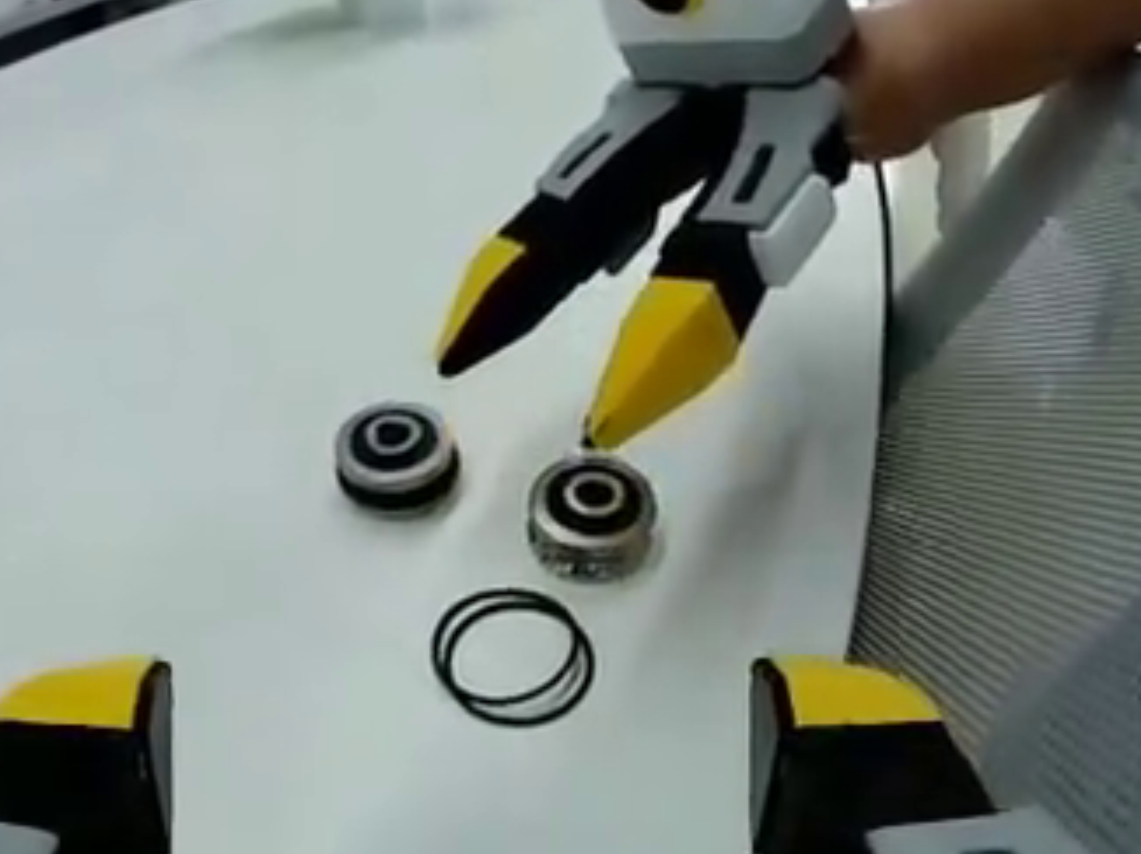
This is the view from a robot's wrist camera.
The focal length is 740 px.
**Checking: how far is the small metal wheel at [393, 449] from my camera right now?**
Roughly 25 centimeters

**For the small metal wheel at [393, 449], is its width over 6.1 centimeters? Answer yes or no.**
No

